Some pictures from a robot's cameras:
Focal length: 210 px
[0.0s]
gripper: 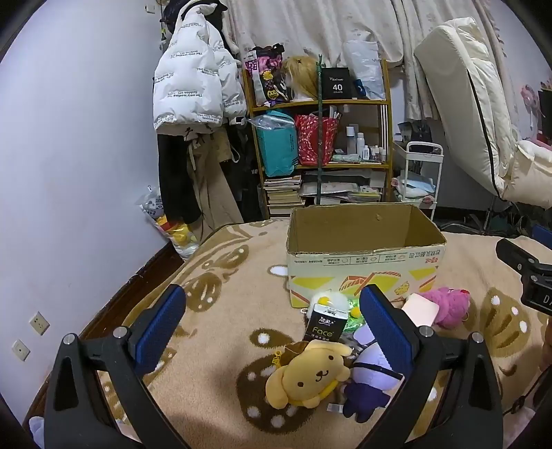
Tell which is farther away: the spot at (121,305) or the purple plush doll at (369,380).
the spot at (121,305)
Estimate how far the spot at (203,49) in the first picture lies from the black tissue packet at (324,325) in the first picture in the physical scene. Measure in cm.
101.0 cm
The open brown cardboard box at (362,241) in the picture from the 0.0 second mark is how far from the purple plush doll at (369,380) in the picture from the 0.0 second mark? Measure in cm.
28.0 cm
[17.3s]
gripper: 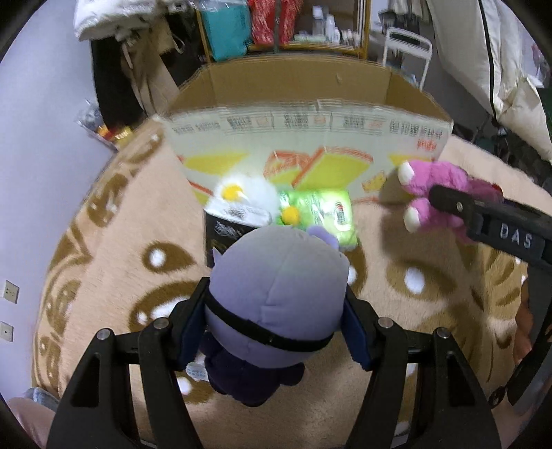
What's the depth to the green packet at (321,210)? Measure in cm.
18.6 cm
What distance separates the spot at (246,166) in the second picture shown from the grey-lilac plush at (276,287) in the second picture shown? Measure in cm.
12.9 cm
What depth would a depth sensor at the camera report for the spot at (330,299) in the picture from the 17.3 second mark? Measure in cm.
8.5 cm
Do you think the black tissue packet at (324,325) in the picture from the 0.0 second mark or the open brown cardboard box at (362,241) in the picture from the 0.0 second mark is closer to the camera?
the black tissue packet
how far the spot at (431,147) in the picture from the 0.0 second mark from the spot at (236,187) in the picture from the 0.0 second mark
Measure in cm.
104.4 cm
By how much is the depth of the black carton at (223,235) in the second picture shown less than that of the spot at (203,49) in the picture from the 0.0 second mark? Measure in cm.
47.2 cm
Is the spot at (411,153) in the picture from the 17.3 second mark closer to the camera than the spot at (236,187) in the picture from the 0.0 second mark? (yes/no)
yes
